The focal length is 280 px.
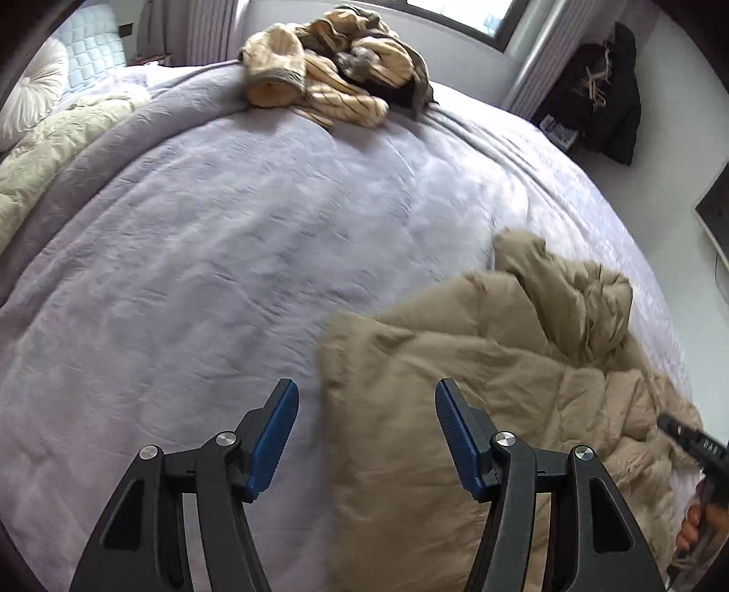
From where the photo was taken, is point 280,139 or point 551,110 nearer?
point 280,139

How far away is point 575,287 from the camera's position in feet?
0.886

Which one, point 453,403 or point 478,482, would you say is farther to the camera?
point 453,403

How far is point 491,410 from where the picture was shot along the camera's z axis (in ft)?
0.539

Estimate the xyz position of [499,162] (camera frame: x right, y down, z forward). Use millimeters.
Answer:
(300, -336, 522)

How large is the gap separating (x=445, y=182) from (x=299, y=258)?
27.5 cm

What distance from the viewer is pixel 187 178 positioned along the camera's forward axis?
0.925 ft

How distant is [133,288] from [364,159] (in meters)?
0.347

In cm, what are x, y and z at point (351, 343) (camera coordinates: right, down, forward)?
(-0.8, 1.8, 15.9)

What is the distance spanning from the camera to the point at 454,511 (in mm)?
123

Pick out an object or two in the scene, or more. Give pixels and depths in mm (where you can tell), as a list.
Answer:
- cream quilt (54, 150)
- tan puffer coat (479, 378): 171 mm
- window (460, 14)
- dark garment (597, 100)

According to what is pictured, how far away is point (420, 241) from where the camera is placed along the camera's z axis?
30.1cm

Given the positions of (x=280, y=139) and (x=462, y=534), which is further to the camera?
(x=280, y=139)

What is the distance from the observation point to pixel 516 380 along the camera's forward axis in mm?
177

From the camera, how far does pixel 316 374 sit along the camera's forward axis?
7.96 inches

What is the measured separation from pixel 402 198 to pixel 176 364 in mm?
310

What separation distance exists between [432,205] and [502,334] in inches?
8.32

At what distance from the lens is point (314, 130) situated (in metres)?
0.400
